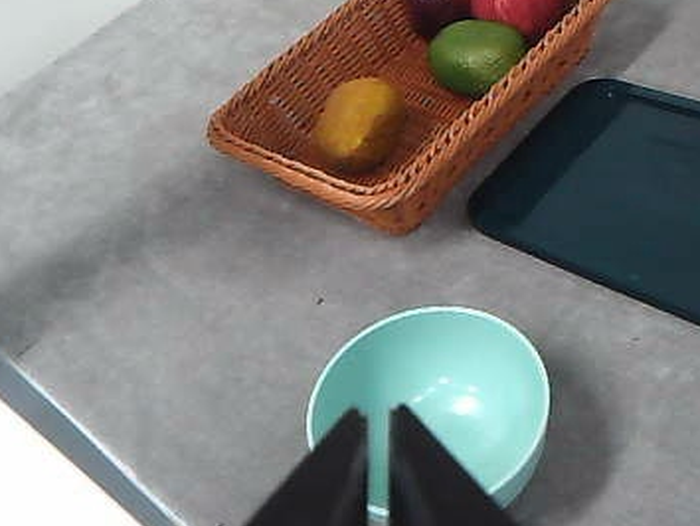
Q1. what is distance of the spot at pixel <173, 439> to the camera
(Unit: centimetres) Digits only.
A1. 53.4

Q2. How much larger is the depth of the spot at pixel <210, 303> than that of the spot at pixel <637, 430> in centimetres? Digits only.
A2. 15.0

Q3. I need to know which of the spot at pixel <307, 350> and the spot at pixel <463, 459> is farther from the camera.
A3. spot at pixel <307, 350>

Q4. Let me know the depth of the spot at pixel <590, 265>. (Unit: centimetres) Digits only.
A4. 52.7

